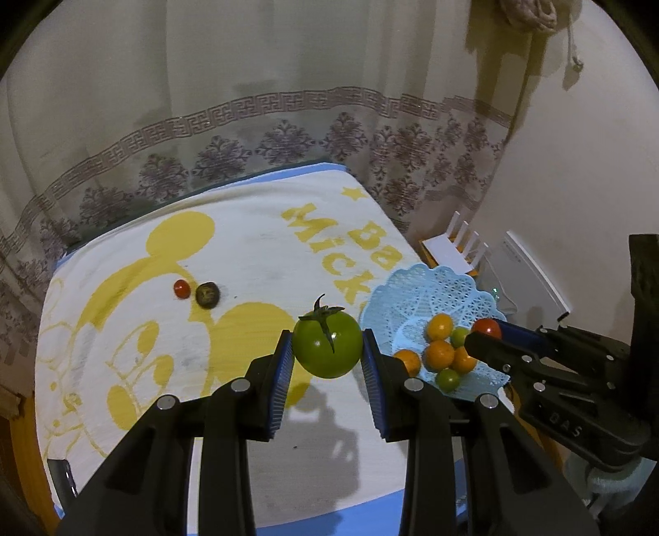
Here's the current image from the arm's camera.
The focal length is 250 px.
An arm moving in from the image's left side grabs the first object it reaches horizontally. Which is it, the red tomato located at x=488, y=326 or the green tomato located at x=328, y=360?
the green tomato
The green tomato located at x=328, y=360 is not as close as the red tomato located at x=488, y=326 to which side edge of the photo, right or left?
right
